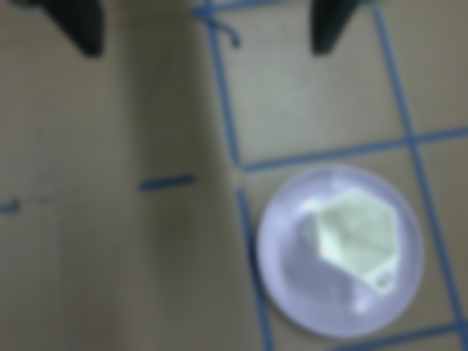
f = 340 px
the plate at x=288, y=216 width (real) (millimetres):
201
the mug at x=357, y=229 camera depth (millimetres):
408
